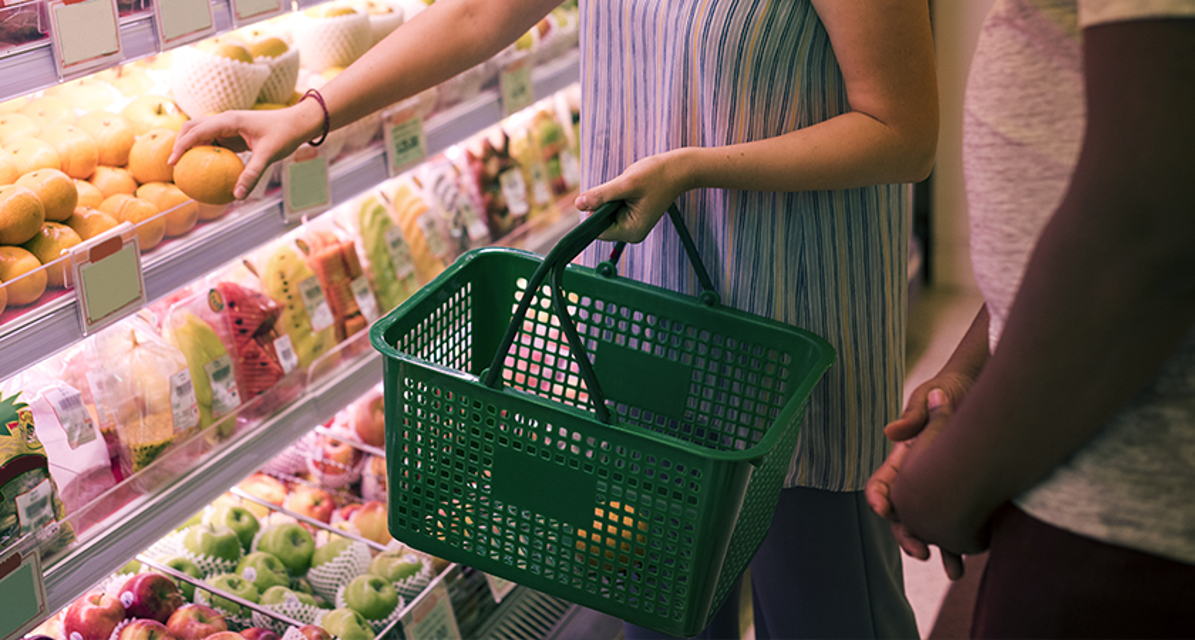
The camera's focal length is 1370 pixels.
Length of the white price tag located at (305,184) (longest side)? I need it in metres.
0.088 m.
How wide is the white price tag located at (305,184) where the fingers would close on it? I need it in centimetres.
6.0 cm.
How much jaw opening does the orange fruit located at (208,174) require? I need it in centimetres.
7.4 cm.
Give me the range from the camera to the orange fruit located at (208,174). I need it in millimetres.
1535 mm.
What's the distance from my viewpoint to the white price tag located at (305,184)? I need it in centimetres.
167.8 cm.
